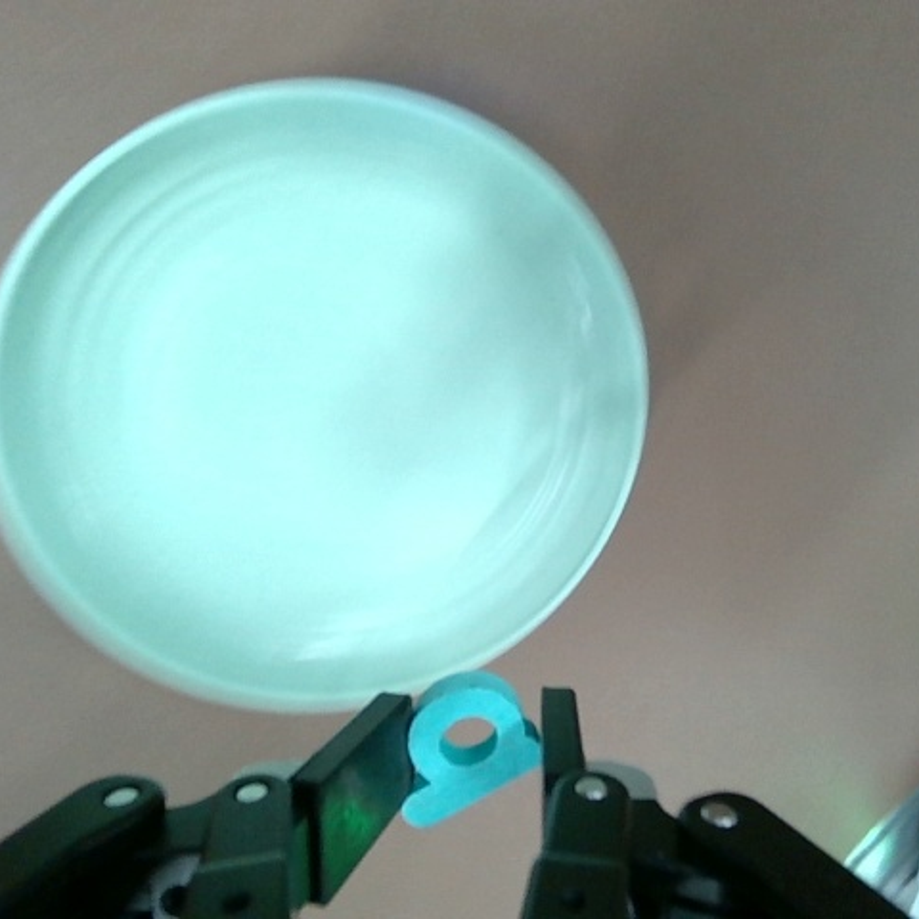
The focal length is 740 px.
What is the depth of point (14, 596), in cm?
24.1
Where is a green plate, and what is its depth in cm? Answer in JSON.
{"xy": [311, 381], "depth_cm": 23.9}
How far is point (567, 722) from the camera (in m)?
0.140
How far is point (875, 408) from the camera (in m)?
0.316
